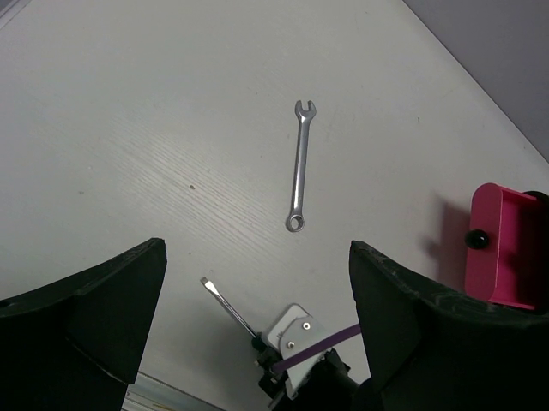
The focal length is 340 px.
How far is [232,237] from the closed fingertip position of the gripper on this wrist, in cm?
27.9

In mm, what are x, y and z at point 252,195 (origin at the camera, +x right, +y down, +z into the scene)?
(-20, -17, 440)

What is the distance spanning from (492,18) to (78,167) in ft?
2.171

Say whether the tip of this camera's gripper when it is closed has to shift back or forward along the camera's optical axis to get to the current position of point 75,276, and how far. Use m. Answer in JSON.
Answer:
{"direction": "back", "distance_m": 0.051}

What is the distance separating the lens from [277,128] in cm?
46.4

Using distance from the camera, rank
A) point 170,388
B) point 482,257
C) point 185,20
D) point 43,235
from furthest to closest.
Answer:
point 482,257
point 185,20
point 170,388
point 43,235

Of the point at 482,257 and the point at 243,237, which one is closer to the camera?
the point at 243,237

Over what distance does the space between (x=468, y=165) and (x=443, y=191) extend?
3.42 inches

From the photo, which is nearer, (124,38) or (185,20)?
(124,38)

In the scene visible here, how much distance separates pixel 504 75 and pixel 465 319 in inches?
29.01

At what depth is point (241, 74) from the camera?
0.448m

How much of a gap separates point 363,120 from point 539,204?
0.998 ft

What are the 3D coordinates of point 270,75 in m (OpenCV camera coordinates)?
(0.004, -0.185, 0.466)

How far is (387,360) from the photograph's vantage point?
10.1cm

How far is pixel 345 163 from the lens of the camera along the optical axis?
0.505m

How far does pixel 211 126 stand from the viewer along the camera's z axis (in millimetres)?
426

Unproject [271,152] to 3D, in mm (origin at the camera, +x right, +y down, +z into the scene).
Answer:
(5, -76, 457)

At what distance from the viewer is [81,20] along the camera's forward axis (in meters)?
0.375

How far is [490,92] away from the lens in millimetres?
659

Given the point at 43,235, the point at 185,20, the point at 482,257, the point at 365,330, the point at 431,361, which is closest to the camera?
the point at 431,361

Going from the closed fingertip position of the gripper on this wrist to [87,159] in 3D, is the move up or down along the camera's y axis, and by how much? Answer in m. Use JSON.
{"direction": "up", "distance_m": 0.070}

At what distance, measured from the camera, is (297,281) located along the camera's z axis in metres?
0.456

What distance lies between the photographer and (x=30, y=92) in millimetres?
349

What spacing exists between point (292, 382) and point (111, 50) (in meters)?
0.398

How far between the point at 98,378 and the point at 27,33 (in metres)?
0.406

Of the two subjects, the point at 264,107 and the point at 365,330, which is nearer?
the point at 365,330

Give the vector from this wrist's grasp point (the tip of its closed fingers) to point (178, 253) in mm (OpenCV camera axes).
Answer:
(-100, 36, 247)
